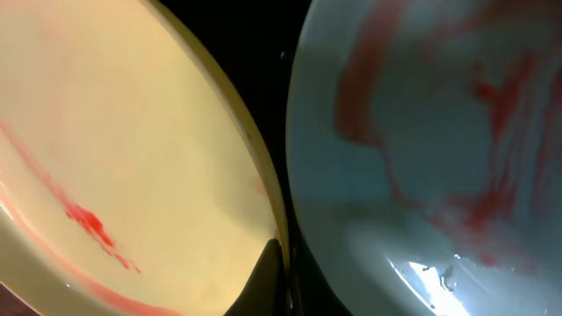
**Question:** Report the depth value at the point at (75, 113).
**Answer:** Looks like 11.6 centimetres.

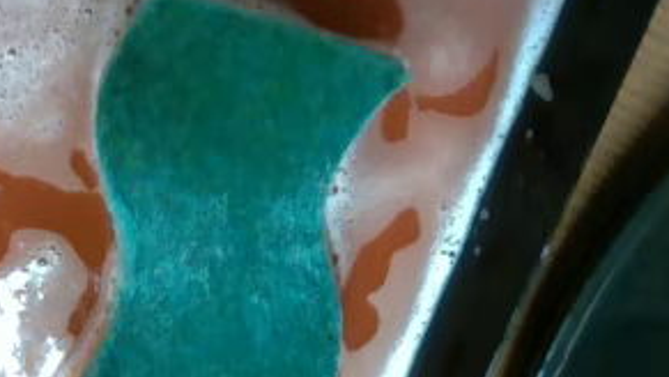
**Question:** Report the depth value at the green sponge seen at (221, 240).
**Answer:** Looks like 18.0 centimetres.

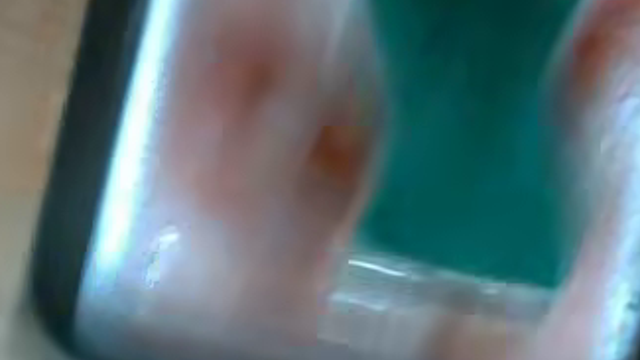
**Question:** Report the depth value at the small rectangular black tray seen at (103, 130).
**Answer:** Looks like 19.5 centimetres.

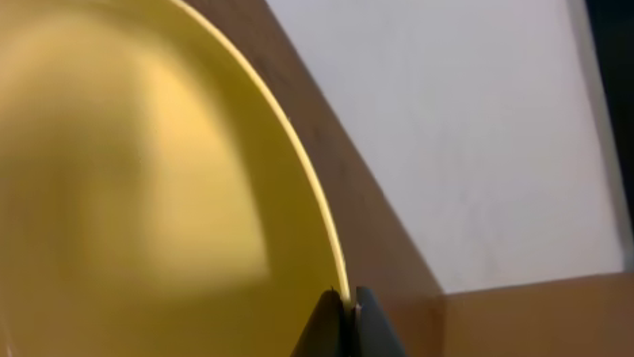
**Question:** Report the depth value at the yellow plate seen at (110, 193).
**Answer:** Looks like 13.0 centimetres.

